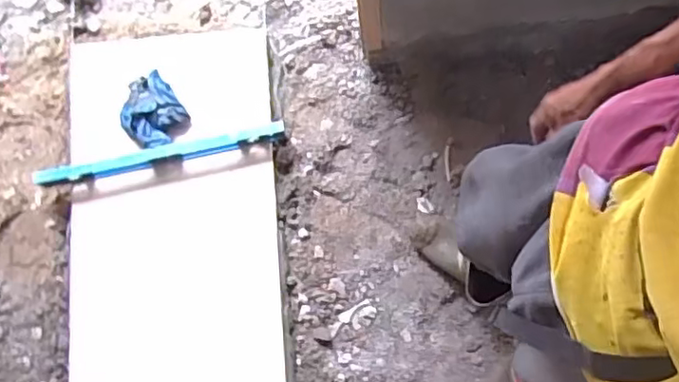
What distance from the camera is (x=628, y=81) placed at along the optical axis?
61.5 centimetres

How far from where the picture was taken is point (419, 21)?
1.489 metres

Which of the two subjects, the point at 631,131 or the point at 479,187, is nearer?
the point at 631,131

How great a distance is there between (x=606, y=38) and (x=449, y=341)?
86.9 centimetres

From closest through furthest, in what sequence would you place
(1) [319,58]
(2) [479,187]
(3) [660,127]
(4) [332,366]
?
(3) [660,127] < (2) [479,187] < (4) [332,366] < (1) [319,58]

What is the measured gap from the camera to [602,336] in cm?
51.3

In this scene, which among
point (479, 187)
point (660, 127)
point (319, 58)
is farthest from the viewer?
point (319, 58)

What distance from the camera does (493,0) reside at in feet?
4.740

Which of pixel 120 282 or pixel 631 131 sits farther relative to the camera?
pixel 120 282

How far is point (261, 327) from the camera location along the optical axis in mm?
1528

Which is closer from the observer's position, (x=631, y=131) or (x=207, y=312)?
(x=631, y=131)

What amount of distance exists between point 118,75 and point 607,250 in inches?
57.69

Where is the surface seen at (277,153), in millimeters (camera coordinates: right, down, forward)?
(-156, -96, 1626)

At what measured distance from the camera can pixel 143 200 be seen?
1600 mm

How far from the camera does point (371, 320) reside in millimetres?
1520

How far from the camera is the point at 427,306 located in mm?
1506

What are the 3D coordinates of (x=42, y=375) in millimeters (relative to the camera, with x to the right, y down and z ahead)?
(-717, 449, 1562)

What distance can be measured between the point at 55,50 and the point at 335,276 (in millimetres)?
978

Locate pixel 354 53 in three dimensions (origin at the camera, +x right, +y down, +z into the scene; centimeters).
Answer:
(4.4, -36.9, 170.0)

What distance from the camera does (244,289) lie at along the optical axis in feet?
5.098

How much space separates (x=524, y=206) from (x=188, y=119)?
1.086 metres

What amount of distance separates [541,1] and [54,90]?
4.191 feet

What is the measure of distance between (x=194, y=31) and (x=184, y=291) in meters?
0.694
